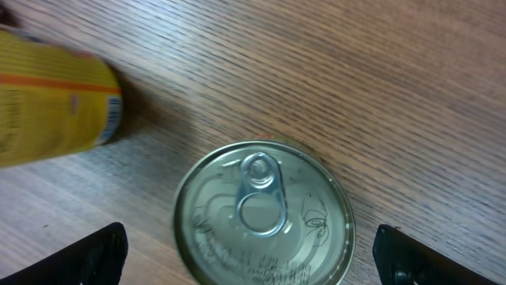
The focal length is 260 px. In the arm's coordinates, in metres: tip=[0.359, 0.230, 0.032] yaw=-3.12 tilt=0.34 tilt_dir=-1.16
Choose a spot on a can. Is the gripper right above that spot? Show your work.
Can: pixel (264, 221)
Spot straight below the gripper: (253, 222)
Error right in the picture ≈ 0.005 m
Error up in the picture ≈ 0.001 m
Picture right, in the arm's axes = (cos(yaw), sin(yaw)) = (cos(-3.12), sin(-3.12)) = (-1.000, -0.022)
Picture up, in the arm's axes = (-sin(yaw), cos(yaw)) = (0.022, -1.000)
Move = error right · picture right + error up · picture up = 0.005 · (-1.000, -0.022) + 0.001 · (0.022, -1.000) = (-0.005, -0.001) m
Goal = tip + move = (0.359, 0.230) + (-0.005, -0.001) = (0.354, 0.229) m
Distance to move = √((-0.005)² + (-0.001)²) = 0.005 m
Lined up (within 0.02 m)? 0.005 < 0.02, so yes
